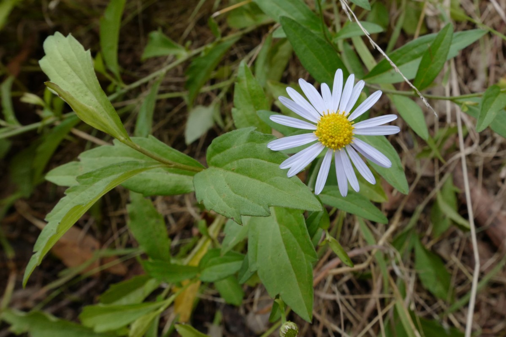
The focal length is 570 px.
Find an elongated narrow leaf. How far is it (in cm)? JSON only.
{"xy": [80, 204], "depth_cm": 13.6}
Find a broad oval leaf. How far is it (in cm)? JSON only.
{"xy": [249, 178], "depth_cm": 14.0}
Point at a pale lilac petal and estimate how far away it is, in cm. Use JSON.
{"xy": [292, 141], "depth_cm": 14.6}
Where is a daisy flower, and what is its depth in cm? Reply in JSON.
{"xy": [333, 132], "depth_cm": 14.7}
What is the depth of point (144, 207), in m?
0.191
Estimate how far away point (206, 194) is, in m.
0.142
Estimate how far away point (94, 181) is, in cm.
14.2
